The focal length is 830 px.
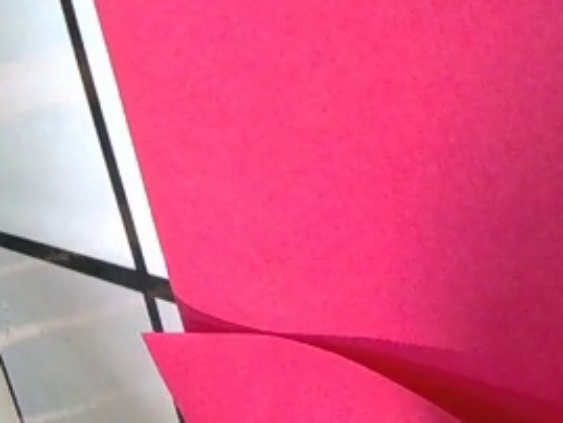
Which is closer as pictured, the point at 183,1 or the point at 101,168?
the point at 183,1

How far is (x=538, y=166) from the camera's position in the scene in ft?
0.218

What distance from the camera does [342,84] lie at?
8.4cm

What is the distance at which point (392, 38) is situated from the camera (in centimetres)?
7.6

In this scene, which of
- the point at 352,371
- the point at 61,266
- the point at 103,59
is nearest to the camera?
the point at 352,371

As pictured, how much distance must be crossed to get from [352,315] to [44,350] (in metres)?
0.119

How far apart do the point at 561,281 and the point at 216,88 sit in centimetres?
5.1

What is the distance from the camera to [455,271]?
3.08 inches

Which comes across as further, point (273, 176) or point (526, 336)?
point (273, 176)

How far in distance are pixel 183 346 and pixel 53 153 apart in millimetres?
44

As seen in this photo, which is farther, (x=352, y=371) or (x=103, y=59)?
(x=103, y=59)

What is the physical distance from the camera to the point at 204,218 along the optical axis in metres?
0.115

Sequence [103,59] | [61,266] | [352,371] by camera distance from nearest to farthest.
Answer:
[352,371] < [103,59] < [61,266]

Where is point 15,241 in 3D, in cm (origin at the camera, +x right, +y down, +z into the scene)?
(-5.4, 0.7, 18.5)

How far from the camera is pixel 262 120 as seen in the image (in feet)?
0.319

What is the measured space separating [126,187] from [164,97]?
23 mm

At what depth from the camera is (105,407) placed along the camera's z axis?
0.572ft

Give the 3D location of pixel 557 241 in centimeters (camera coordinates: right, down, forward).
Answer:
(2.3, 0.3, 6.7)

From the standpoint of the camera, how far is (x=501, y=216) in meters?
0.071

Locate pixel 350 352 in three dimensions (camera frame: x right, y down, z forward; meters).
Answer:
(0.008, 0.016, 0.096)

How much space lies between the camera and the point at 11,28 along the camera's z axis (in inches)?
5.81

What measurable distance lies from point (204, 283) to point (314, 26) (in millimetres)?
49

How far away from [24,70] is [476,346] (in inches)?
3.96
